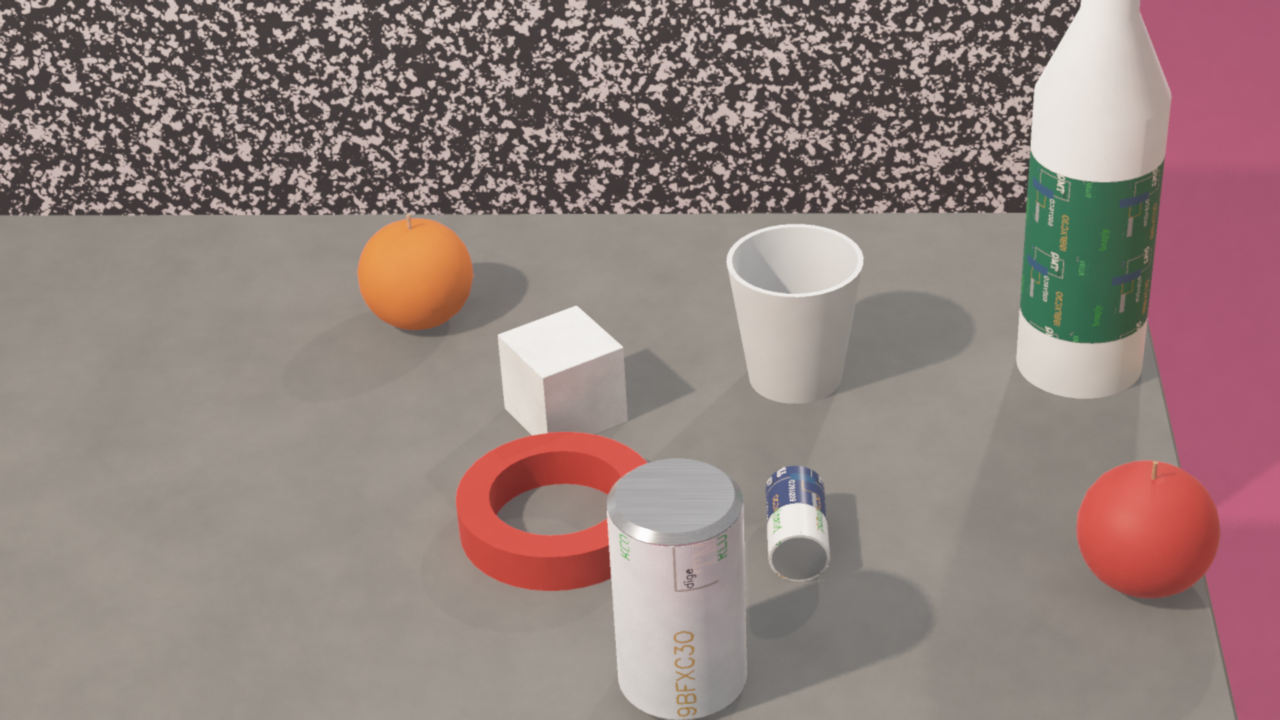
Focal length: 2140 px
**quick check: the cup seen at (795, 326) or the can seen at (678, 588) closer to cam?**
can

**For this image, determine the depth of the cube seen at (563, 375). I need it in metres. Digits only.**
1.25

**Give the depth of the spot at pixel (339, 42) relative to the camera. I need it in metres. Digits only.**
1.78

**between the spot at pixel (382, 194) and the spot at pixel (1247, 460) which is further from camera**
spot at pixel (1247, 460)

